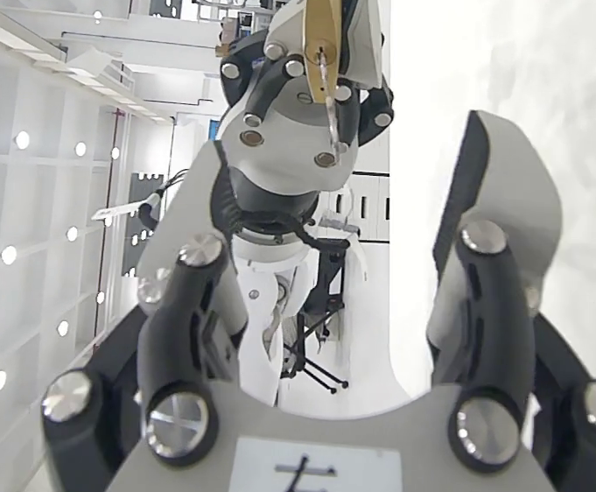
1. Of the spot at <412, 225> and the brass padlock at <319, 2>, which sits deeper in the scene? Reply in plain English.
I think the spot at <412, 225>.
2. What's the distance to the spot at <310, 382> from the camera position? Reply in plain English.
About 440.6 centimeters.
3. Which one is farther, camera-wise: the spot at <143, 88> or the spot at <544, 158>? Reply in plain English.
My answer is the spot at <143, 88>.
